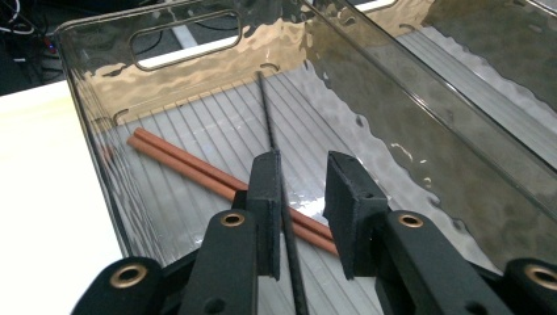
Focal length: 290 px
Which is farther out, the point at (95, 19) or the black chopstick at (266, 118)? black chopstick at (266, 118)
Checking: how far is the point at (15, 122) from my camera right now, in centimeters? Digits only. 21.4
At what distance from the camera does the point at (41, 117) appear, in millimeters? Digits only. 219
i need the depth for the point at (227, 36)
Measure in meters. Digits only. 0.226
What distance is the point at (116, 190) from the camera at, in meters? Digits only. 0.114
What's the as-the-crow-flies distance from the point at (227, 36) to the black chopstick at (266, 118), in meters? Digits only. 0.072
